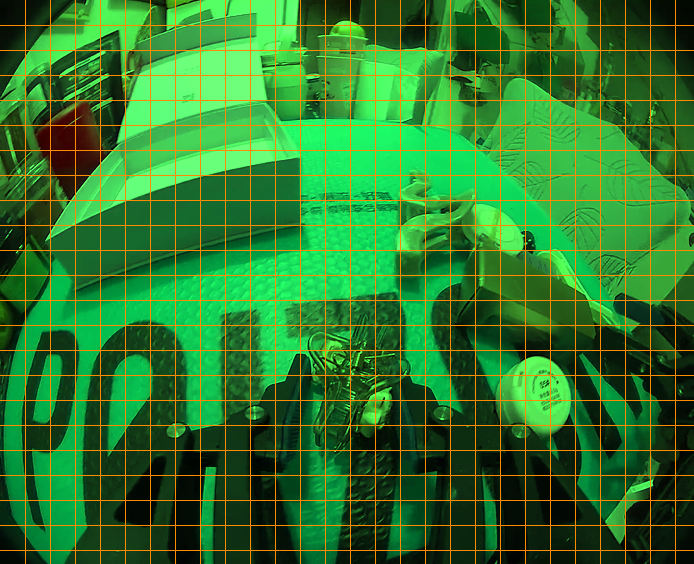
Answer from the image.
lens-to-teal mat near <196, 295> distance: 15 cm
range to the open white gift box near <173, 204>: 15 cm
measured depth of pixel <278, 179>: 17 cm
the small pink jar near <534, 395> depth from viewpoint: 11 cm
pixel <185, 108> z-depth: 25 cm
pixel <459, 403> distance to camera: 13 cm
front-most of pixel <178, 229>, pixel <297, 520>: pixel <297, 520>
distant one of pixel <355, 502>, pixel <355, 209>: pixel <355, 209>
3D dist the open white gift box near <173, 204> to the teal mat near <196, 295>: 6 cm
